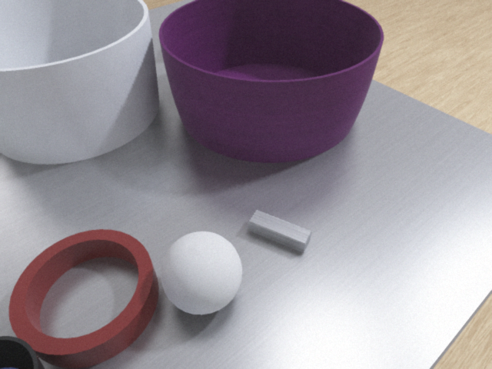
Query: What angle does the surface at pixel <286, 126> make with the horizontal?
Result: 85°
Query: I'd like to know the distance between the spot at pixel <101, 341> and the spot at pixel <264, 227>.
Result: 144 mm
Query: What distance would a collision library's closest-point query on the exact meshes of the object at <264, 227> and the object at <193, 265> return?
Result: 40 mm
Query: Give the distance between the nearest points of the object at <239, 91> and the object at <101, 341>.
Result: 134 mm
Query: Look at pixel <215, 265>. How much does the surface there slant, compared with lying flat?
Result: 34°
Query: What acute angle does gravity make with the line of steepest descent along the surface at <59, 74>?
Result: 2°
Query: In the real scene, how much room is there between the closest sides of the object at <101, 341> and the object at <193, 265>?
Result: 7 mm
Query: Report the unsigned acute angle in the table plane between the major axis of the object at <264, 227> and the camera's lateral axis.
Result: 28°
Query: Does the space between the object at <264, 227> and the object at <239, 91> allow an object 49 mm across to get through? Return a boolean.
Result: True
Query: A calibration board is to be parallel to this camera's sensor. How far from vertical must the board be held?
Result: 45°
